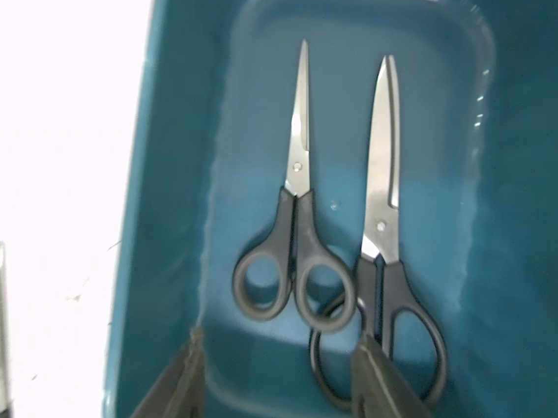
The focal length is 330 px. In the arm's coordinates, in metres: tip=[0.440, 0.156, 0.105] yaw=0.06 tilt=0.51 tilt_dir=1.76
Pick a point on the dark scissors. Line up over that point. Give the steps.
Dark scissors: pixel (379, 237)
Where the gripper would land: (286, 279)
Gap right in the picture ≈ 0.046 m
Gap up in the picture ≈ 0.020 m
Picture right, in the arm's axes = (cos(yaw), sin(yaw)) = (cos(0.06), sin(0.06)) = (0.998, 0.060)
Picture up, in the arm's axes = (-sin(yaw), cos(yaw)) = (-0.060, 0.998)
Move = gap right × picture right + gap up × picture up = 0.046 × (0.998, 0.060) + 0.020 × (-0.060, 0.998) = (0.045, 0.023) m
Goal = tip + move = (0.440, 0.156) + (0.045, 0.023) = (0.485, 0.179) m
Distance to move = √(0.045² + 0.023²) = 0.051 m
Lined up to begin with (within 0.02 m)? 0.051 ≥ 0.02, so no
